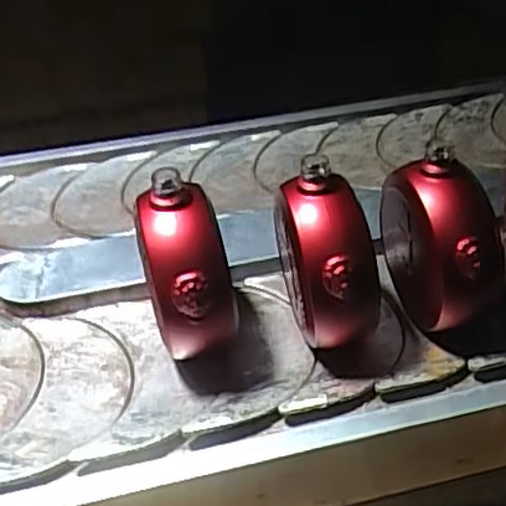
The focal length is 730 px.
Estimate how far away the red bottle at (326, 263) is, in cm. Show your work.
Edge pixels: (306, 155), (347, 344)
True size ≈ 15.6 cm
Size in the image = √((347 - 306)² + (344 - 155)²) = 193 px
Depth = focal length · true size / size in the image = 730 · 15.6 / 193 = 59.0 cm
